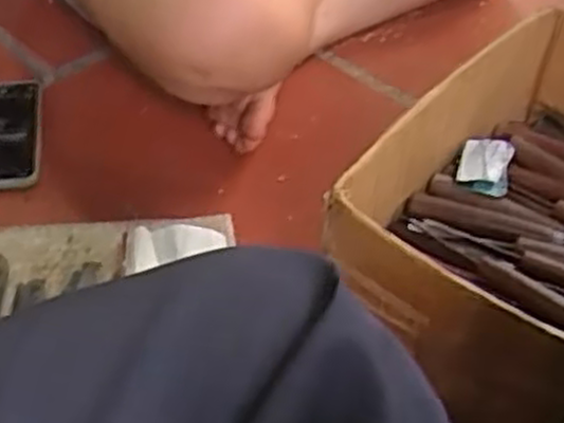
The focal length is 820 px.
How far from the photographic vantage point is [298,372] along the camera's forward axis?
0.339 m

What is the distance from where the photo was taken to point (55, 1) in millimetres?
948

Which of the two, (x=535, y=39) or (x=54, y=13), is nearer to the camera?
(x=535, y=39)

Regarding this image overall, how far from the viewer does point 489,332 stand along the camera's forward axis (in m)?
0.497

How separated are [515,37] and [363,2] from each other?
0.912ft

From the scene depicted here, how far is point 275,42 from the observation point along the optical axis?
64.8 cm

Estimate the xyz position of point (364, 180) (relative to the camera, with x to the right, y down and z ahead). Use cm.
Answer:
(5.6, -2.2, 58.0)

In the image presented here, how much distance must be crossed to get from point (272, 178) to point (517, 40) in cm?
24.0

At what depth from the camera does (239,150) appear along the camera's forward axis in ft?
2.553

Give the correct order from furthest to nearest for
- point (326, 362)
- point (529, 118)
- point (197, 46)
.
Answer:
point (529, 118) > point (197, 46) > point (326, 362)

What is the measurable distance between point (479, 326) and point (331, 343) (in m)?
0.178

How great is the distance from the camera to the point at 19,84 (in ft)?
2.737

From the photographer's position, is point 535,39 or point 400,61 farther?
point 400,61

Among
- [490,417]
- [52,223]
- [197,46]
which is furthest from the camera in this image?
[52,223]

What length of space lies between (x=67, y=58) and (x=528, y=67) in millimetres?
492

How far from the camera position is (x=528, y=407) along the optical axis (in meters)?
0.504

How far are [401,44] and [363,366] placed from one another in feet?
2.159

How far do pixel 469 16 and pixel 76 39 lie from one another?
1.496ft

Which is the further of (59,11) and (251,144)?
(59,11)

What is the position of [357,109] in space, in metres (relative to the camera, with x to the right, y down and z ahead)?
(0.074, -0.102, 0.832)

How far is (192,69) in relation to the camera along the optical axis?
64.7cm

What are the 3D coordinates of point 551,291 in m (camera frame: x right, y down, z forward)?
(0.186, 0.055, 0.602)

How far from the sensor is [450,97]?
64.1cm
